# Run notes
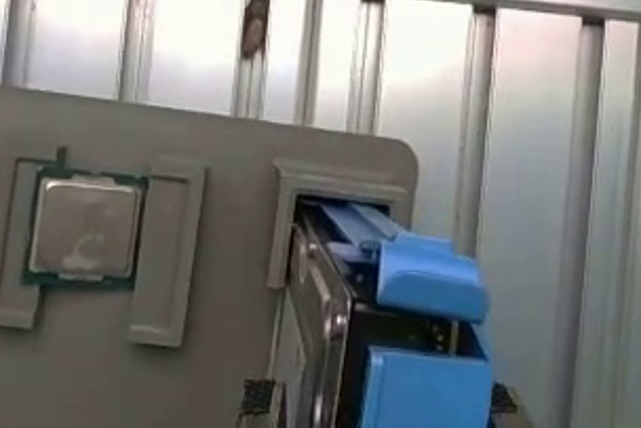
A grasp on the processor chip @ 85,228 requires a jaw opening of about 32 millimetres.
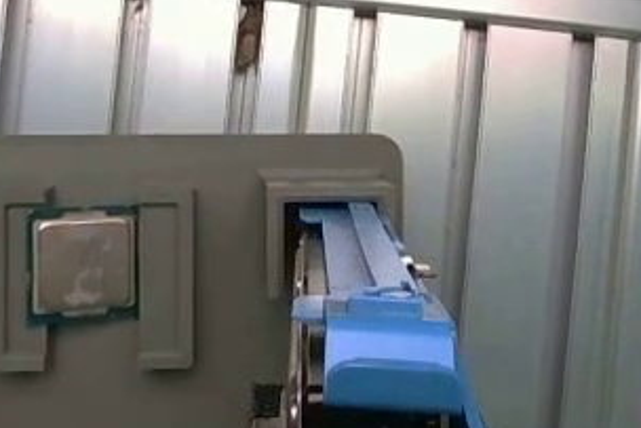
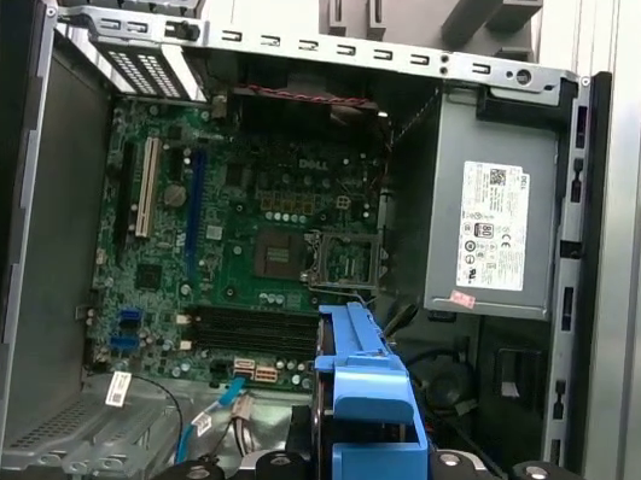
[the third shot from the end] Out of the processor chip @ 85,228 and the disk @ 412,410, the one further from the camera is the processor chip.
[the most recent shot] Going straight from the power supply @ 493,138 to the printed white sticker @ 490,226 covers 55 millimetres.
